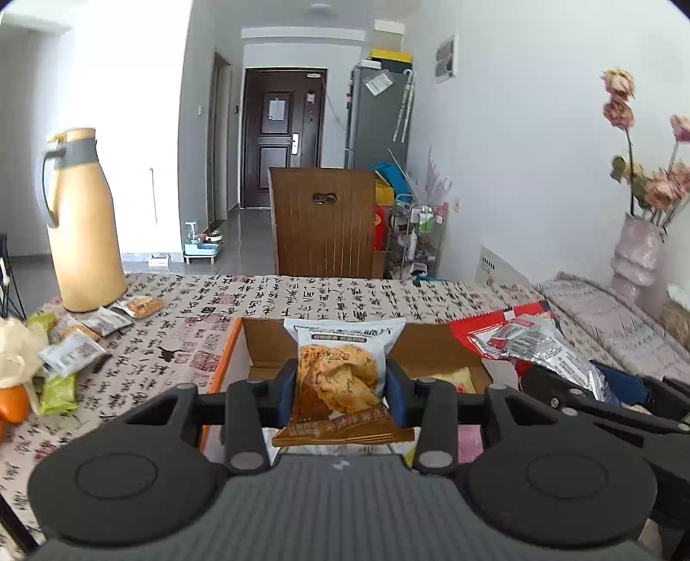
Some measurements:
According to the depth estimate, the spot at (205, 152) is 2.9 m from the camera.
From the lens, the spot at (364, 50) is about 3.5 m away.
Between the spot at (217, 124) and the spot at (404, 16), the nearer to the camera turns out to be the spot at (404, 16).
